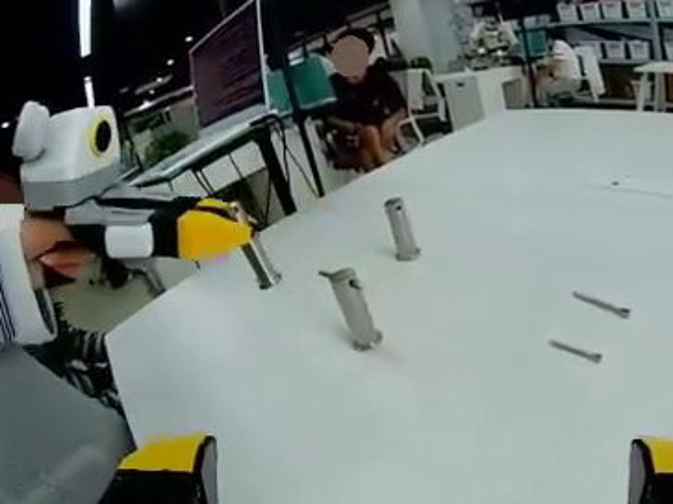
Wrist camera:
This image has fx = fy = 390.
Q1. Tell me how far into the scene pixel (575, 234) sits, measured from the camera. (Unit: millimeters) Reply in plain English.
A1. Pixel (575, 234) has a depth from the camera of 348mm.

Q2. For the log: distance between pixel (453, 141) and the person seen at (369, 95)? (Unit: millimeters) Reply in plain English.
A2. The 3D distance between pixel (453, 141) and the person seen at (369, 95) comes to 1505mm.

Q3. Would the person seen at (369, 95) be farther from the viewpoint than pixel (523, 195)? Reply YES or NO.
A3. YES

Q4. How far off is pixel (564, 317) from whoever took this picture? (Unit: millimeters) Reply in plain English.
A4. Along the camera's viewing axis, pixel (564, 317) is 253mm out.

